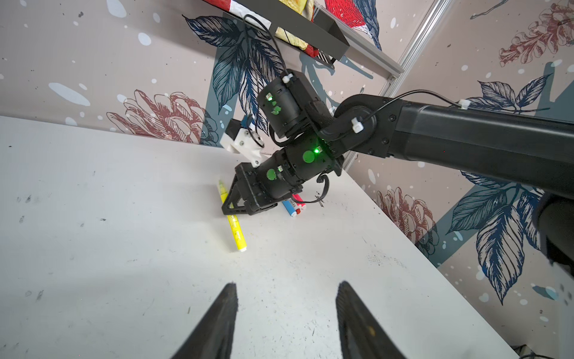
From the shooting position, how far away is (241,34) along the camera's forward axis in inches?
20.73

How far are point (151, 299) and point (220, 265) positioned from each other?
0.100 meters

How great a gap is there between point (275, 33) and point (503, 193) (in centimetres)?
69.2

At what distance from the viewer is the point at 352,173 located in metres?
0.957

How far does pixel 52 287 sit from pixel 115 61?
1.411 ft

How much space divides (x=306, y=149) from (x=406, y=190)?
0.651 metres

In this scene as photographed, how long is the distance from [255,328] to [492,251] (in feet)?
2.185

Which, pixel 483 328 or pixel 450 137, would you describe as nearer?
pixel 450 137

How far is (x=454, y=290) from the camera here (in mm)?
554

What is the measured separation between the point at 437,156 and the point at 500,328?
667mm

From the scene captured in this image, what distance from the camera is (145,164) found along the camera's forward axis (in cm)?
44.1

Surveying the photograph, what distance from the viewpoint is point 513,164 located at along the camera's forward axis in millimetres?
180

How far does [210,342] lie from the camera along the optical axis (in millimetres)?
64

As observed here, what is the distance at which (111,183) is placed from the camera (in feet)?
1.214

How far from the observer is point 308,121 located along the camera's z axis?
10.12 inches

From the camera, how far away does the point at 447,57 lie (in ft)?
2.167

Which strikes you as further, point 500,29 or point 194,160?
point 500,29

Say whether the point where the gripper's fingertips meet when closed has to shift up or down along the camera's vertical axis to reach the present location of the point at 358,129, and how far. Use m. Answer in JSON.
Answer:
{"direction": "up", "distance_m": 0.095}

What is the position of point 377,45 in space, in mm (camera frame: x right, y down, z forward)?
(319, -420, 702)

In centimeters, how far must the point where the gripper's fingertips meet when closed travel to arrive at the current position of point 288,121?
19.8

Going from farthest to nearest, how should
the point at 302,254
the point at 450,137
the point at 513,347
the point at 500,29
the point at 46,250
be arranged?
the point at 500,29, the point at 513,347, the point at 302,254, the point at 46,250, the point at 450,137

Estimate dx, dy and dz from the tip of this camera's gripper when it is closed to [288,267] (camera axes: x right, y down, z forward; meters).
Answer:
(0.006, 0.115, 0.297)

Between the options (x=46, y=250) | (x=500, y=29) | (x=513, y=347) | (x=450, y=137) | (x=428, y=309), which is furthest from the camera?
(x=500, y=29)

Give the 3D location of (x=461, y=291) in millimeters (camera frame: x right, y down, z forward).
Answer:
(527, 328, 605)

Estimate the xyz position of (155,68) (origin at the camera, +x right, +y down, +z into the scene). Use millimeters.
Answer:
(-313, -240, 486)

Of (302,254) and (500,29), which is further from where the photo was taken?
(500,29)

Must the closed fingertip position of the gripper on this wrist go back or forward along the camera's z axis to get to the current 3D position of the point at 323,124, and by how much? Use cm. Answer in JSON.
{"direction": "forward", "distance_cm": 14.8}
